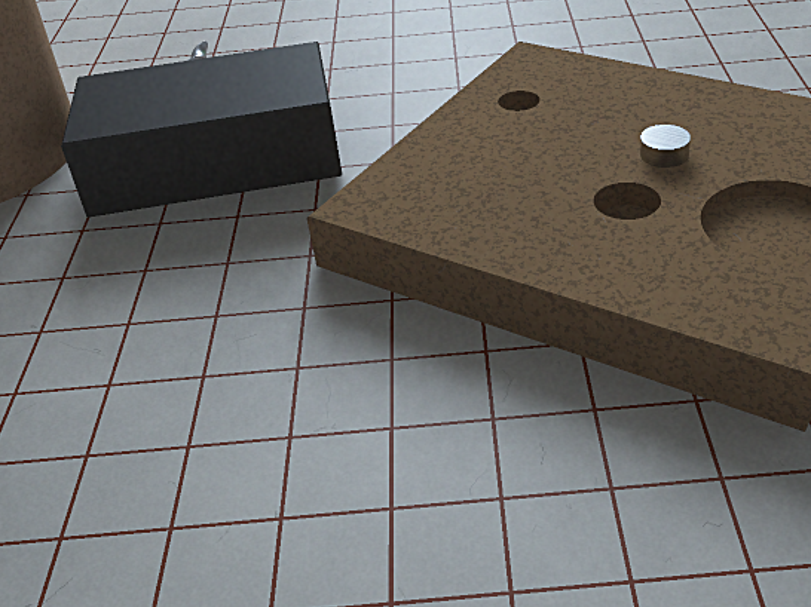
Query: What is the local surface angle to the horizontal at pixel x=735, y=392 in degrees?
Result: ~90 deg
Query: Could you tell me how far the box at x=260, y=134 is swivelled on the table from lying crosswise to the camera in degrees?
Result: ~8 deg
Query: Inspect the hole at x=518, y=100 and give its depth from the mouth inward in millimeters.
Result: ~6 millimeters
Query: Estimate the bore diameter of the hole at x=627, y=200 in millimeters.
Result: ~20 millimeters
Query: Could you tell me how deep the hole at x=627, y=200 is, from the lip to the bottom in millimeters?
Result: ~8 millimeters
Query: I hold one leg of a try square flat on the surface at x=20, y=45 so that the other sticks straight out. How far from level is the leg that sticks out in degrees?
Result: ~1 deg
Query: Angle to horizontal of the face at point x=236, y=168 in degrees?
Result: ~90 deg
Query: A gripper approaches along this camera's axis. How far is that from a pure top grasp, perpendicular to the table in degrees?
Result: ~51 deg
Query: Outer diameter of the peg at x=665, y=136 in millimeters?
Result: ~15 millimeters
